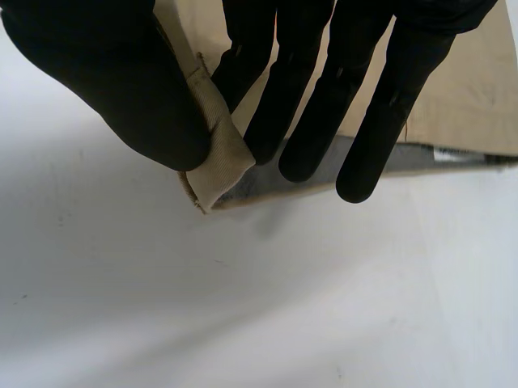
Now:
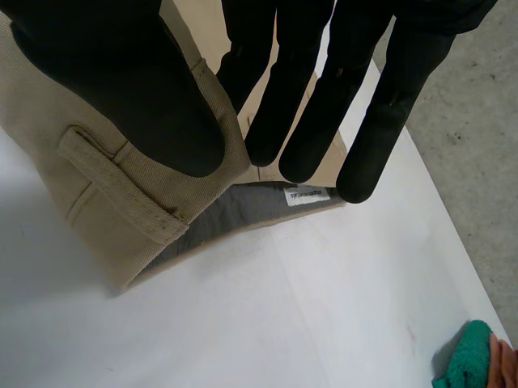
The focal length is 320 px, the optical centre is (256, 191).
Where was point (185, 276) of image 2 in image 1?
hidden
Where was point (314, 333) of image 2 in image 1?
[425, 234]
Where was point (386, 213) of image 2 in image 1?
out of view
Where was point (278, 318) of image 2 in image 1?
[390, 210]
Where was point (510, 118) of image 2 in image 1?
out of view
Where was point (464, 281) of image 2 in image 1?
out of view
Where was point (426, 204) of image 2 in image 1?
out of view
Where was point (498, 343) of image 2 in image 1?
out of view
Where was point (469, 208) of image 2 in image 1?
out of view
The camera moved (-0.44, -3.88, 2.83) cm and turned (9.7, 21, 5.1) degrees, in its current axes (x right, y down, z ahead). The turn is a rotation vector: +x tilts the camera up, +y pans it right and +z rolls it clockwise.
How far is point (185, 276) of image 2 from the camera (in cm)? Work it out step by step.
Same point in image 1: hidden, so can't triangulate
Estimated depth: about 19.3 cm
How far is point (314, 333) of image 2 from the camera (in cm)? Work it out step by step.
Same point in image 1: (425, 234)
Lens distortion: small
With the camera's turn undone = (425, 234) rotated by (-9.7, -21, -5.1) degrees = (302, 274)
Parallax in y = 274 - 333 = -59 px
Pixels from centre = 274 - 191 = 83 px
Depth = (focal length * move down - pixels from centre * move ahead) / parallax = (320 * (-3.88) - 83 * 2.83) / (-59) = (-1241.6 - 234.89) / (-59) = -1476.49 / (-59) = 25.0 cm
